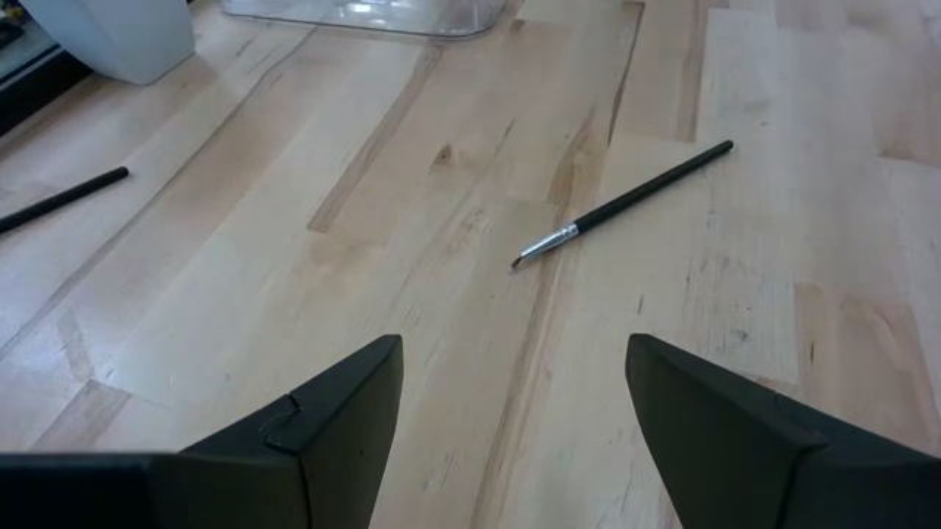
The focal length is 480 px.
Q1. Per the end effector's camera, does it need to go up or down to point at the white bottle seen at [128, 37]? Reply in plain English.
A1. Up, in the image.

Q2. How far forward, along the gripper's axis, is the white bottle seen at [128, 37] from the tips of the jaws? A rough figure will do. Reply in plain English.
A2. About 0.23 meters, forward only.

Q3. Compute the lateral displacement of the white bottle seen at [128, 37] from the center of the fingertips. A rough figure will do. Reply in plain English.
A3. I'd say 0.23 meters left.

